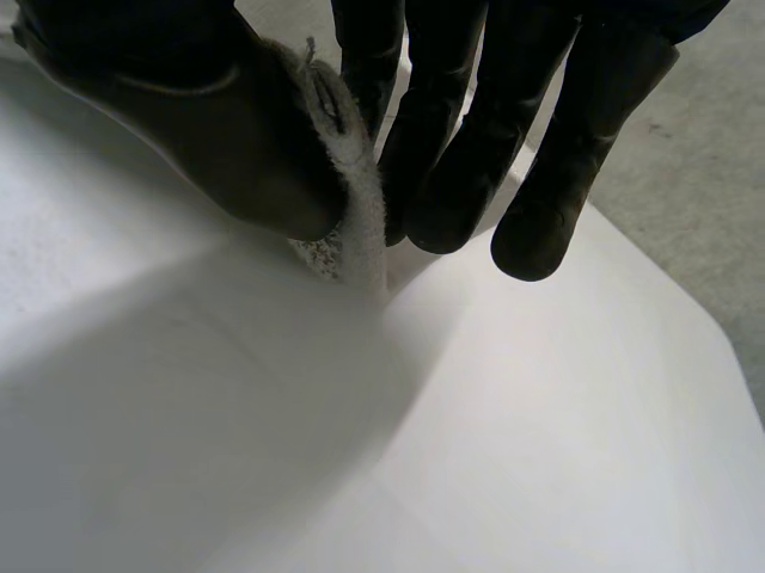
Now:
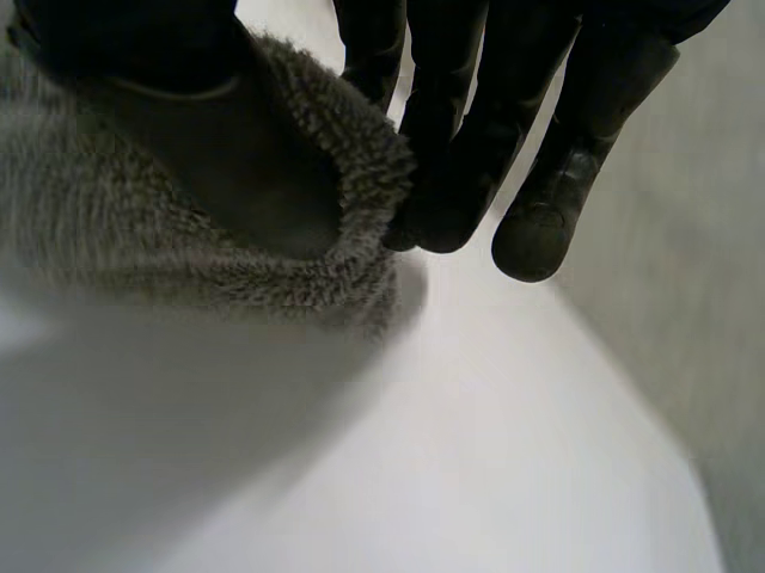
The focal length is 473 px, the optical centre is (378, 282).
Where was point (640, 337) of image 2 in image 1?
[645, 212]
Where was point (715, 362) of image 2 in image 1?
[730, 223]
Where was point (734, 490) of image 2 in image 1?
[764, 355]
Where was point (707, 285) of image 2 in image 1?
[712, 140]
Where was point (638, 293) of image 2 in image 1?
[638, 163]
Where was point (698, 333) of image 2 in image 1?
[708, 195]
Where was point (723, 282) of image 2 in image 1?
[730, 132]
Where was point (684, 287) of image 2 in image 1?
[687, 146]
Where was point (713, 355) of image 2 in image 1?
[727, 216]
